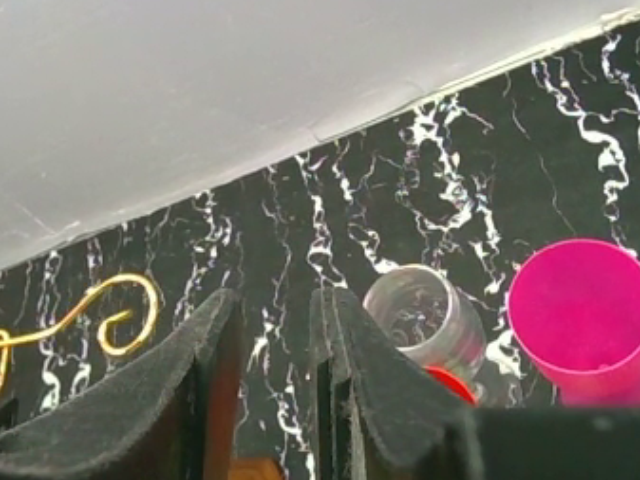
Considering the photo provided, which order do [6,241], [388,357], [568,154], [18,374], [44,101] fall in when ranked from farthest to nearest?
1. [6,241]
2. [18,374]
3. [44,101]
4. [568,154]
5. [388,357]

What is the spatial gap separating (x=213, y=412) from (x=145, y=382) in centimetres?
2.1

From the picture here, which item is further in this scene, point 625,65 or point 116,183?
point 116,183

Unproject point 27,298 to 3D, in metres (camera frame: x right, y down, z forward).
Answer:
(-0.345, 0.069, 0.881)

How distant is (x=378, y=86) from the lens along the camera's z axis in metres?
0.779

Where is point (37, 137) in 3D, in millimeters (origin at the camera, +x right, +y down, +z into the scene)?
(-301, -109, 789)

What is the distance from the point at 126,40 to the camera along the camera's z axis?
2.307 ft

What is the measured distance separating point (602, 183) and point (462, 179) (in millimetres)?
127

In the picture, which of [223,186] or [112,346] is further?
[223,186]

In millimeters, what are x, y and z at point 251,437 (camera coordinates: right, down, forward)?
(-61, 174, 666)

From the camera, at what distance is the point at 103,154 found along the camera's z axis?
81.8 cm

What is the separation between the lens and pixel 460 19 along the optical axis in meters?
0.720

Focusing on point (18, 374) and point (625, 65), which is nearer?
point (625, 65)

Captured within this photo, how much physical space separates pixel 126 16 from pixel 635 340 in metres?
0.510

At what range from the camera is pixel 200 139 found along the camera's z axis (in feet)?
2.667

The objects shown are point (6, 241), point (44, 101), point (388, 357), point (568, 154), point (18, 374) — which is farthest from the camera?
point (6, 241)

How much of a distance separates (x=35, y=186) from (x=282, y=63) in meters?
0.326

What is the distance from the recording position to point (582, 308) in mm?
485

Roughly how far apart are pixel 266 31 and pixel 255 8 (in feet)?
0.093

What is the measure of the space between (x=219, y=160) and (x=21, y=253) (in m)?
0.288

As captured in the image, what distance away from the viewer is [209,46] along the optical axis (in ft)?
2.356

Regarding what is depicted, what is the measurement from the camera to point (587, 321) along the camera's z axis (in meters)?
0.493

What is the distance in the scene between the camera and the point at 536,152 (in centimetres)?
68.5
